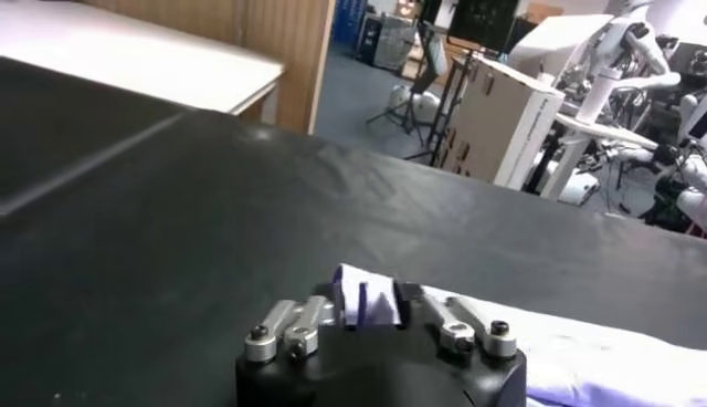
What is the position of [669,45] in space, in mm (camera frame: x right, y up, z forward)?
(2510, 1259, 2862)

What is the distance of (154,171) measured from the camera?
0.395m

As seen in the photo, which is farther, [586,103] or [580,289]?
[586,103]

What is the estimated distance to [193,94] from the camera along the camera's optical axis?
2.142 ft

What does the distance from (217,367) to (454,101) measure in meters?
2.271

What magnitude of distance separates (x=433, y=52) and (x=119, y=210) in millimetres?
3638

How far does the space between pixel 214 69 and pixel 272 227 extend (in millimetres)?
624

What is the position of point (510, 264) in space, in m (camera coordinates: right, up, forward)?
(0.177, -0.067, 0.408)

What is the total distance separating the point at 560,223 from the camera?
0.530 m

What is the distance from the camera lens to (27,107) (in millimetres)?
450

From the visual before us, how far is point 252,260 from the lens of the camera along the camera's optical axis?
0.315 metres

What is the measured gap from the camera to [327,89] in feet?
13.372

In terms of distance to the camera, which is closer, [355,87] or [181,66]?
[181,66]

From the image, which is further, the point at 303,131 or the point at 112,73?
the point at 303,131

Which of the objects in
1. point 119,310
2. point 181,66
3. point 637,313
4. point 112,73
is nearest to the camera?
point 119,310

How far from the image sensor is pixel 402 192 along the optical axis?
493mm

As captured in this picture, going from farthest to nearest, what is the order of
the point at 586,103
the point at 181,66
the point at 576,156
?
the point at 576,156
the point at 586,103
the point at 181,66

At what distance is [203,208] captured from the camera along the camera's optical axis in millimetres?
362

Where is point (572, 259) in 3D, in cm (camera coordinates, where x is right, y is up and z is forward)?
(27.4, -6.8, 45.1)

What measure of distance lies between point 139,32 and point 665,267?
121.7 cm

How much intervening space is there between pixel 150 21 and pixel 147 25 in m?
0.228

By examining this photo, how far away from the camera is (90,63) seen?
25.86 inches

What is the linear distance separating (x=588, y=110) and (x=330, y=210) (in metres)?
1.260
